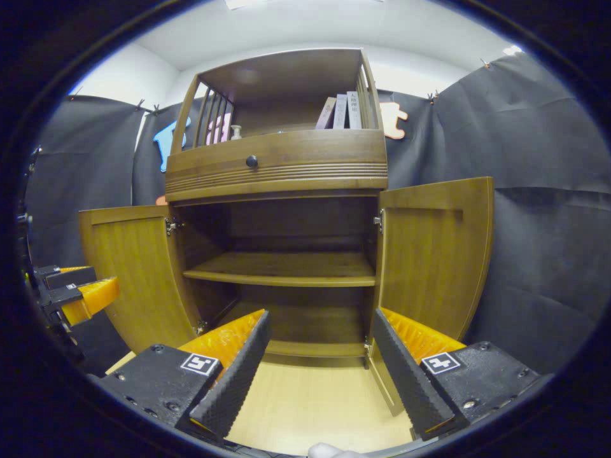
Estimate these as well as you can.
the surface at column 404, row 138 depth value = 82.0cm
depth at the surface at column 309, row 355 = 48.0cm
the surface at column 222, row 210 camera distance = 73.9cm
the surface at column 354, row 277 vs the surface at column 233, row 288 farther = the surface at column 233, row 288
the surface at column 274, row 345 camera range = 53.0cm
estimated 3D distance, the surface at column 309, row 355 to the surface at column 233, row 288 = 46.5cm
